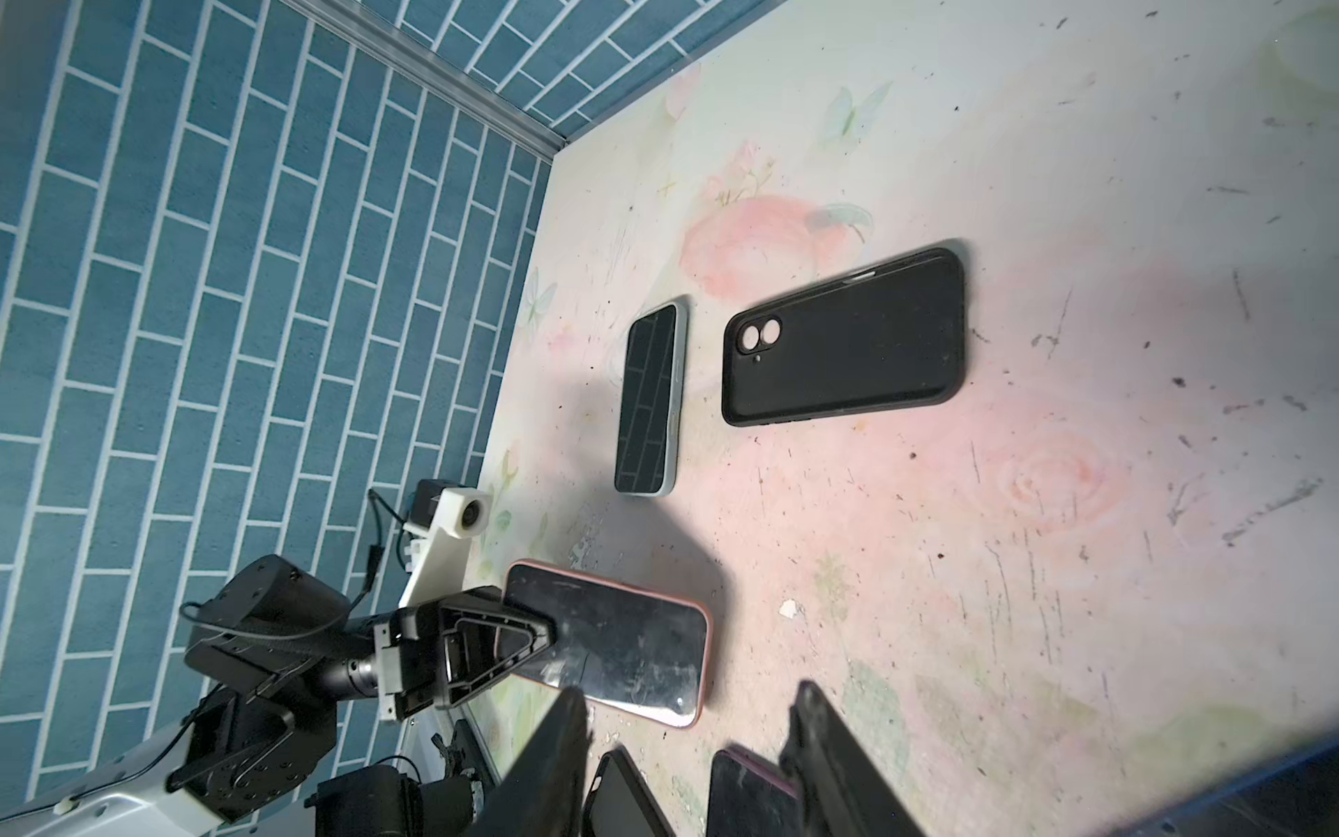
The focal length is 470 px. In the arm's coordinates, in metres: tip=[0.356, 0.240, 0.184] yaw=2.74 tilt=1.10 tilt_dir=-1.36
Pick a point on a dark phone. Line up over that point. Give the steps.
Dark phone: at (621, 812)
Where the gripper would land: (976, 661)
Offset right in the picture: about -0.253 m
Offset up in the picture: about -0.104 m
Picture right, in the arm's axes = (cos(yaw), sin(yaw)) = (cos(2.74), sin(2.74)) = (-0.920, 0.391)
Picture up, in the arm's axes = (-sin(yaw), cos(yaw)) = (-0.391, -0.920)
Move = offset right * picture right + offset up * picture up = -0.253 * (-0.920, 0.391) + (-0.104) * (-0.391, -0.920) = (0.273, -0.003) m
New position = tip + move = (0.356, 0.240) + (0.273, -0.003) = (0.629, 0.237) m
Distance to move = sqrt(0.273^2 + (-0.003)^2) = 0.273 m
Lined up to begin with (within 0.02 m)? 0.273 >= 0.02, so no
